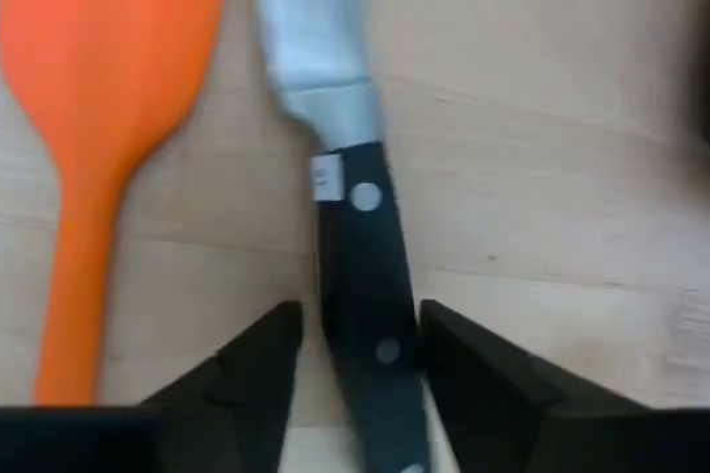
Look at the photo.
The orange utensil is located 3.1 inches from the end effector's fingertips.
